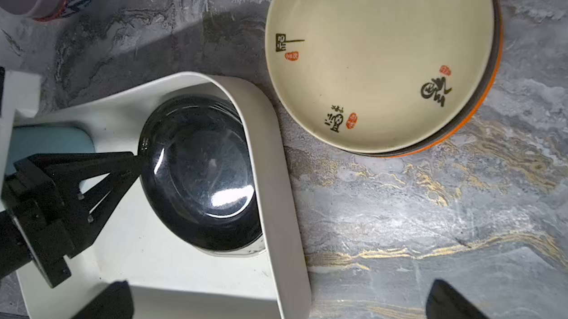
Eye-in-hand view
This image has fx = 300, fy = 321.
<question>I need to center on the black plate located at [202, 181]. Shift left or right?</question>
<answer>Going by the photo, left.</answer>
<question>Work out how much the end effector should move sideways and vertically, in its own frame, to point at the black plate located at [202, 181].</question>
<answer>It's 72 mm to the left and 92 mm down.</answer>
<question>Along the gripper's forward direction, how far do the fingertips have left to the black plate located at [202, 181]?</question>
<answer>Around 183 mm to go.</answer>
